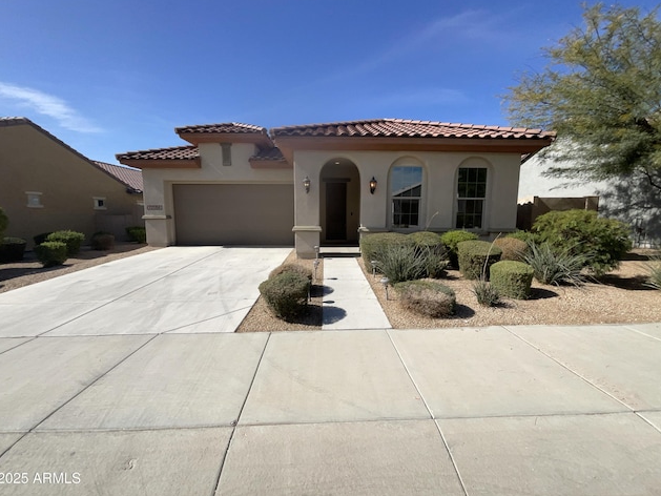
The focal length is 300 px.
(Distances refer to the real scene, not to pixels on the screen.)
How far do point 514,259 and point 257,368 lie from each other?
6.63 m

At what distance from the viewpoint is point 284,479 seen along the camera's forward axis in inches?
79.0

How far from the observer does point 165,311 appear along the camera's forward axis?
5313 millimetres

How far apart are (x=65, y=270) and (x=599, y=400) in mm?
11997

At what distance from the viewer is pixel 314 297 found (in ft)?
19.7

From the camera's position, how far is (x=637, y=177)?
13015 mm

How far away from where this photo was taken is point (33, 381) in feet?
10.4

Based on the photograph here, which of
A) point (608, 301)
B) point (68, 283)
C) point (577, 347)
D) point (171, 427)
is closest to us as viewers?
point (171, 427)

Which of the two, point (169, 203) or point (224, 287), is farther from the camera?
point (169, 203)

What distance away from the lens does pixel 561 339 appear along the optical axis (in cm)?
409

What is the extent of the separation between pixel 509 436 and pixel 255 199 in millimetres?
12957

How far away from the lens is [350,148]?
9661mm

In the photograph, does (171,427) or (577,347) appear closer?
(171,427)

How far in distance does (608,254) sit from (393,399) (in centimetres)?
681

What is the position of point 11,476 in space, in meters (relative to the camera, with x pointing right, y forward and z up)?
(-2.15, 2.05, -1.54)

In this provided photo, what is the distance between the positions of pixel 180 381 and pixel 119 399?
52cm

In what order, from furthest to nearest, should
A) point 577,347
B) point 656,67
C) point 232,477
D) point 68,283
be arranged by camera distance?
point 656,67
point 68,283
point 577,347
point 232,477

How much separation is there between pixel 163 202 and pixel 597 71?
16.8 metres

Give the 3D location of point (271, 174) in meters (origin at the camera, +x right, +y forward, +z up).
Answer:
(-2.59, 13.34, 3.22)

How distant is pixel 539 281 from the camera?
6684 mm

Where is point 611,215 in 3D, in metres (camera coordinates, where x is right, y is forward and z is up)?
(12.84, 13.79, 1.48)

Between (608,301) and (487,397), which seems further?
(608,301)

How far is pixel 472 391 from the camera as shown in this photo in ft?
9.68
